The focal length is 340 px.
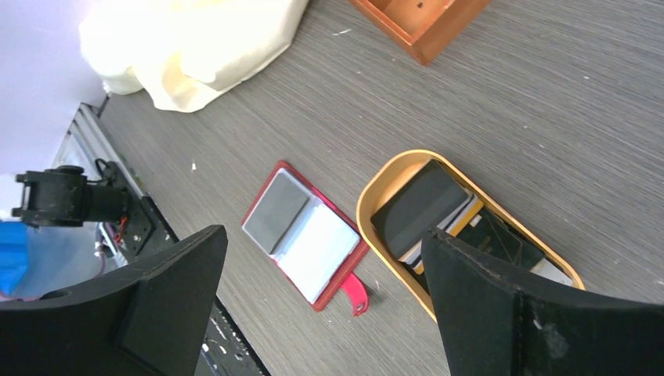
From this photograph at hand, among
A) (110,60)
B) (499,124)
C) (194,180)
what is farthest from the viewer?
(110,60)

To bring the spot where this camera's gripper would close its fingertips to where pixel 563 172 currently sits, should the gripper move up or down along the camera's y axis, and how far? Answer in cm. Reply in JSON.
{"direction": "up", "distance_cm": 3.4}

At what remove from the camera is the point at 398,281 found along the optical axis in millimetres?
335

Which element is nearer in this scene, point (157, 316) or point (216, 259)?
point (157, 316)

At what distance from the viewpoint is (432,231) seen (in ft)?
0.452

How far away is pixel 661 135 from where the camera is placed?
0.247 meters

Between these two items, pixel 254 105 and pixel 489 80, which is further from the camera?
pixel 254 105

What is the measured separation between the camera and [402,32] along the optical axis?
31.3 centimetres

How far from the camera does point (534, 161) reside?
28.7 cm

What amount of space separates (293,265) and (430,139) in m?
0.204

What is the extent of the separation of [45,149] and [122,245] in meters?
0.366

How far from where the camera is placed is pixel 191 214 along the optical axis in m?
0.508

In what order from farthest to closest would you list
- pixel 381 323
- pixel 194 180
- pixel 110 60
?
pixel 110 60
pixel 194 180
pixel 381 323

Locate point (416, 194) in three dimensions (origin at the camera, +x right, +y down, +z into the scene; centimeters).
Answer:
(8.1, 0.2, 31.1)

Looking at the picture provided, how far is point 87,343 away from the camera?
0.065 meters

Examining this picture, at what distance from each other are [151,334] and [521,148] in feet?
1.007

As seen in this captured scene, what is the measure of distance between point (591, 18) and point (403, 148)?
7.33 inches

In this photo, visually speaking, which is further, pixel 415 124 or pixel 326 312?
pixel 326 312

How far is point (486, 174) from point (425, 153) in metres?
0.063

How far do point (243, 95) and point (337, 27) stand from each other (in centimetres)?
16.2

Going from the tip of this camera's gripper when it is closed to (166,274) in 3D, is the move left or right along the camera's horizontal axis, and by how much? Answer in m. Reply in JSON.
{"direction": "left", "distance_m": 0.043}

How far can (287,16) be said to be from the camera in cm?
41.5

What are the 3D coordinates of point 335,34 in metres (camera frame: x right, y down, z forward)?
(0.009, -0.193, 0.411)

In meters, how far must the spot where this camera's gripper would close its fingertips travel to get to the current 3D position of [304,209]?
0.241

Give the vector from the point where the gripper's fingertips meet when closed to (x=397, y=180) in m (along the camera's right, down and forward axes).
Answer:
(0.071, -0.029, 0.182)

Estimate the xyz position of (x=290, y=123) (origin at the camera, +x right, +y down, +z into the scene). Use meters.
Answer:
(-0.048, -0.088, 0.431)

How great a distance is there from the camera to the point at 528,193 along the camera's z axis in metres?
0.286
